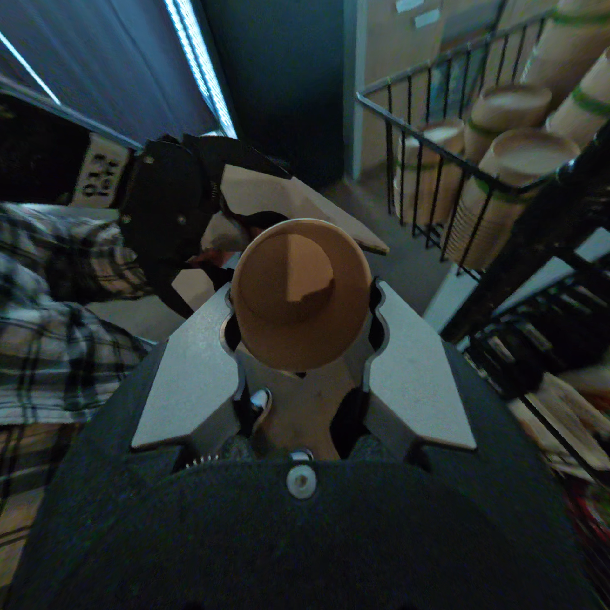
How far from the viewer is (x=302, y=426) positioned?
4.276 ft

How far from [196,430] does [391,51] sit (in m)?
2.237

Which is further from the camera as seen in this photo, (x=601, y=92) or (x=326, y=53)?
(x=326, y=53)

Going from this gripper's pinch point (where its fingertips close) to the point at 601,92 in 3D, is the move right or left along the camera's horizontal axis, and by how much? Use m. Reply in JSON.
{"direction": "right", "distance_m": 0.213}

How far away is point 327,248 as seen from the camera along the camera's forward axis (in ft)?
0.451

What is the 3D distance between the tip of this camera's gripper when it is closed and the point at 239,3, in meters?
1.680

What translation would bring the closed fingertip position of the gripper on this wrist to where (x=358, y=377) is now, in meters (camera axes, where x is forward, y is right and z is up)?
(1.233, 0.291, -0.406)

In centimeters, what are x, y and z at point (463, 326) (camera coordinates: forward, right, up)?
(26.3, 16.3, -2.2)

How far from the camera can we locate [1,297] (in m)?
0.201

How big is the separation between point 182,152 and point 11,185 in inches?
2.97

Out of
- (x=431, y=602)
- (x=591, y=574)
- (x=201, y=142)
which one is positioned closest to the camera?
(x=431, y=602)

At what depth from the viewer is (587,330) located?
28.2 cm

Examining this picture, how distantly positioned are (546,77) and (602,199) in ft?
0.765

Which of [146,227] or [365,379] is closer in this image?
[365,379]

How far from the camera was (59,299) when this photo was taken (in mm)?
284

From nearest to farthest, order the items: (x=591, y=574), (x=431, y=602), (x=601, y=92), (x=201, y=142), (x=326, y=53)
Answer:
(x=431, y=602) < (x=201, y=142) < (x=601, y=92) < (x=591, y=574) < (x=326, y=53)

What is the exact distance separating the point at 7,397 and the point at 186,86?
3096 millimetres

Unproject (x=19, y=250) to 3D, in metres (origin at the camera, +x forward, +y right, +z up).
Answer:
(0.248, -0.276, 0.053)

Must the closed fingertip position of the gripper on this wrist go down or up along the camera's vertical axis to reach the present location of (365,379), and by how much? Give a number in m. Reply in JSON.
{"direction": "down", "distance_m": 0.037}

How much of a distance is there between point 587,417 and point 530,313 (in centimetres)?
11.5

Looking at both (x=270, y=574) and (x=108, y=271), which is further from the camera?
(x=108, y=271)

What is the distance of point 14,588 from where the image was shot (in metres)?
0.040

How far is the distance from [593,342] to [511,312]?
0.255 feet

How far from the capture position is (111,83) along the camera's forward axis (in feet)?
6.984

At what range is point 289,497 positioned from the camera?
1.87 inches

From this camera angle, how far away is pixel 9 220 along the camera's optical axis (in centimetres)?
25.8

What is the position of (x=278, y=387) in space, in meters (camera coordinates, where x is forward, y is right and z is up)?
(1.418, -0.145, -0.455)
